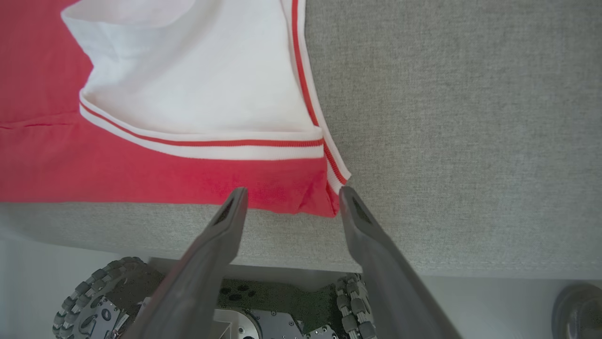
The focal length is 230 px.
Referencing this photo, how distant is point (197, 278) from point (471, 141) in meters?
0.143

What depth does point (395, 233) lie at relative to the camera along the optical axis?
0.147 m

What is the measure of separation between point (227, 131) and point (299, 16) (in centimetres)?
7.2

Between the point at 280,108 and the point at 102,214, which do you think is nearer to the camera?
the point at 280,108

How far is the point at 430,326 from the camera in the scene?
0.172ft

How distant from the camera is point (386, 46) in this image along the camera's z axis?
122 millimetres

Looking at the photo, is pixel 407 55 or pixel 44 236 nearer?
pixel 407 55

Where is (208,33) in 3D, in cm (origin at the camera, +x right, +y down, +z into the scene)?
(-4.9, -7.2, 12.1)

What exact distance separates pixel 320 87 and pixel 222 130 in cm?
5.9

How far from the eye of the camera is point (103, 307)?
41.2cm

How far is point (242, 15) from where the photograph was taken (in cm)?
12.0

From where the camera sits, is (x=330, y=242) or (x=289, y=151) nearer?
(x=289, y=151)

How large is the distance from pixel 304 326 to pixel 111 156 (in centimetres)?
34.9

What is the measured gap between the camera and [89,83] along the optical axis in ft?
0.417

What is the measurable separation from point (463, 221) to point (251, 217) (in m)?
0.134

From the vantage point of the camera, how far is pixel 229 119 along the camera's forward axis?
125 millimetres

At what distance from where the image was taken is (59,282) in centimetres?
45.0

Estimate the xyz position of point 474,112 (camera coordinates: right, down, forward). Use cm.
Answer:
(9.3, -3.0, 12.1)

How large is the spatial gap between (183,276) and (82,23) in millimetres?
130

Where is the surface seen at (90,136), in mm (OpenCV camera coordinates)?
(-141, -22, 151)

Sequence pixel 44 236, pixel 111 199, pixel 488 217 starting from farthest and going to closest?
pixel 44 236, pixel 111 199, pixel 488 217

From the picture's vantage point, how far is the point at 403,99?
0.125 meters

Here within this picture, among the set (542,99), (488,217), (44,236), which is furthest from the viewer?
(44,236)
